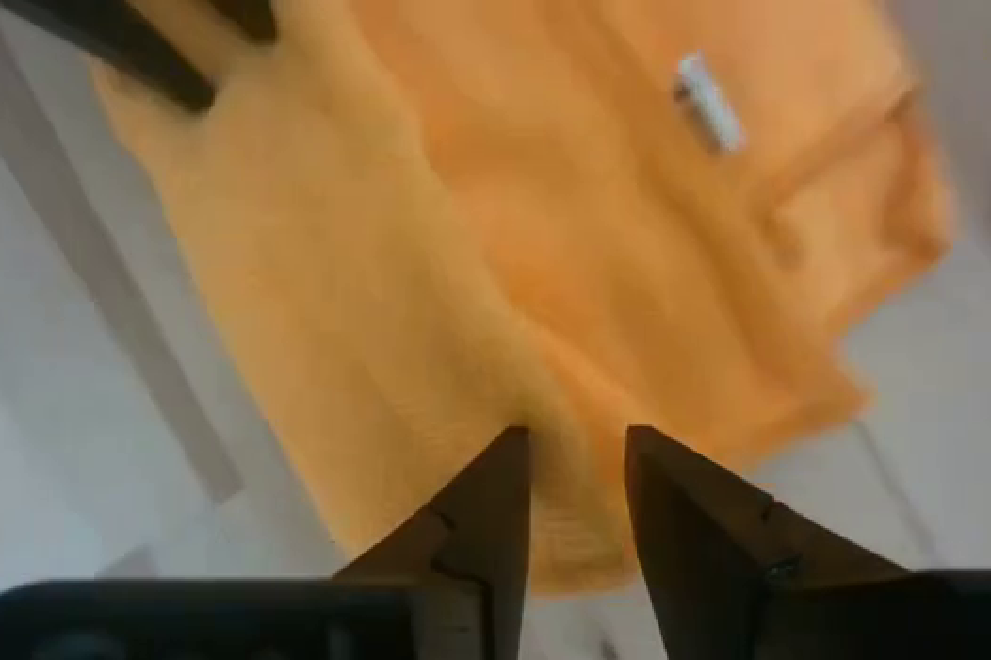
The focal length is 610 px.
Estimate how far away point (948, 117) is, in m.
0.141
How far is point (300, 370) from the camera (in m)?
0.139
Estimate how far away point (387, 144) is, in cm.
13.1
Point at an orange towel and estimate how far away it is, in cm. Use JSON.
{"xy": [485, 257], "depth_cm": 12.8}
